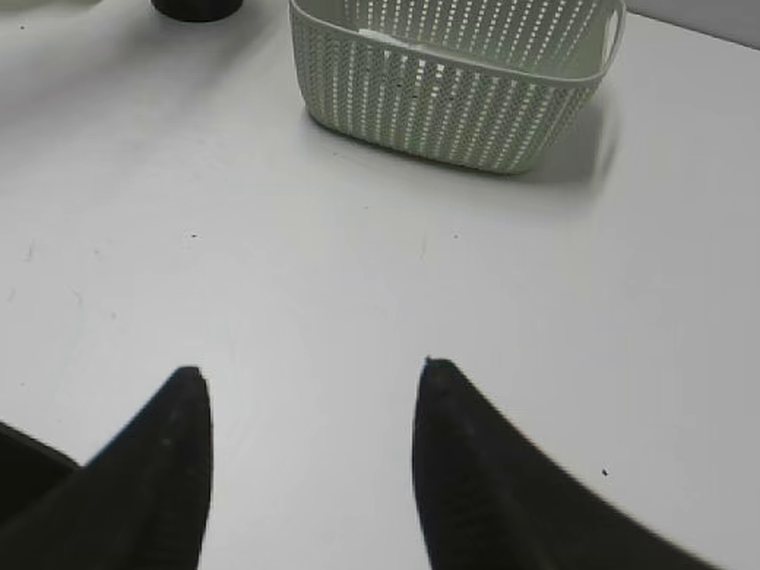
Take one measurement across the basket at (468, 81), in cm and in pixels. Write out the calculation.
Physical span ≈ 19.7 cm
Edges: (294, 61), (613, 61)
Span in the image = 613 - 294 = 319 px
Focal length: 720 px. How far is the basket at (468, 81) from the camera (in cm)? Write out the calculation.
Depth = focal length * physical span / span in the image = 720 * 19.7 / 319 = 44.5 cm
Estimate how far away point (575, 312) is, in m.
0.424
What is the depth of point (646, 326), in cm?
42.1
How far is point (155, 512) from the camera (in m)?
0.083
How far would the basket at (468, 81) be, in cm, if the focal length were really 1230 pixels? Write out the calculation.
Depth = focal length * physical span / span in the image = 1230 * 19.7 / 319 = 76.0 cm
